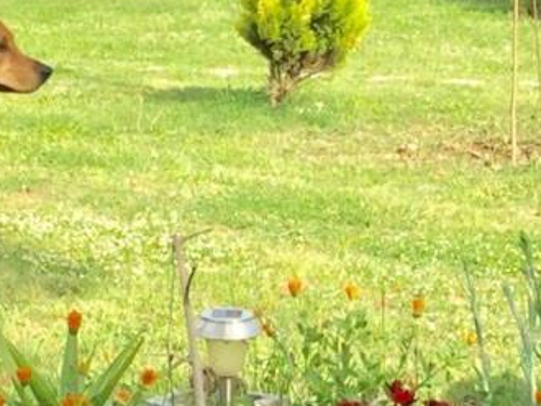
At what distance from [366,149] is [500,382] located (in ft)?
19.2

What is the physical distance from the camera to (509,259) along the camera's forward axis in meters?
8.24

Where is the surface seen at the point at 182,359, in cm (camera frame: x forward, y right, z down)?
(537, -27, 48)

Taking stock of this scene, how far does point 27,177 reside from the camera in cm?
1033

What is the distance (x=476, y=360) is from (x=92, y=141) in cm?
557

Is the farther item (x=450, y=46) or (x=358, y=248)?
(x=450, y=46)

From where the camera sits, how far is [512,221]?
9216 mm

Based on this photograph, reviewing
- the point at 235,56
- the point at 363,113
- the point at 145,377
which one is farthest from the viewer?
the point at 235,56

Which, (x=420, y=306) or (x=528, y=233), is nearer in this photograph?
(x=420, y=306)

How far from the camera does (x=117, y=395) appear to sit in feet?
15.4

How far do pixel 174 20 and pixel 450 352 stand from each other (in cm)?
1211

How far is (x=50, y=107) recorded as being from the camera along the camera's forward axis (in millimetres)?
12822

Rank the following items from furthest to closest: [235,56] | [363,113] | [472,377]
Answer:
[235,56] > [363,113] > [472,377]

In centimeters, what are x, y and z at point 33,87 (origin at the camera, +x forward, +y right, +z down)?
(746, -100, -49)

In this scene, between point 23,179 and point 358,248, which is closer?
point 358,248

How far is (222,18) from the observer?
1824 cm

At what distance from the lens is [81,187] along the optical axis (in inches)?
396

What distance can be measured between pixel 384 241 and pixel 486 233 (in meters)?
0.62

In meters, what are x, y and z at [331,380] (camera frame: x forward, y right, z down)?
(4.90, 0.17, 0.50)

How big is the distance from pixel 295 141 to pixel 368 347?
5.46 meters

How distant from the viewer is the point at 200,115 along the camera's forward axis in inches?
487

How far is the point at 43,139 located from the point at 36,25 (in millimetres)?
5989

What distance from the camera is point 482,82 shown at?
14320 millimetres
